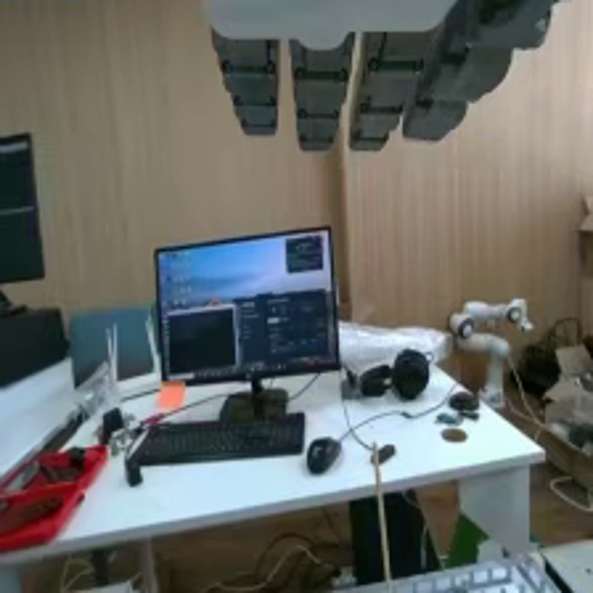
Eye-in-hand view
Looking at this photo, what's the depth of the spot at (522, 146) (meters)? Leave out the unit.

2.62

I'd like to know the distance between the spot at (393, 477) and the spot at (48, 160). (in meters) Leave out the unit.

2.71

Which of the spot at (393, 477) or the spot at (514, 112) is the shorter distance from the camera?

spot at (393, 477)

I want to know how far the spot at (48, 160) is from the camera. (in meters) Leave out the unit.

2.42

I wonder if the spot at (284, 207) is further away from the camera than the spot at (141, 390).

yes

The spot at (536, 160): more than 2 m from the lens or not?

yes

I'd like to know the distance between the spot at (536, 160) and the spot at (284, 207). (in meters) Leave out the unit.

1.86

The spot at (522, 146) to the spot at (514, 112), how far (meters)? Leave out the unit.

0.20

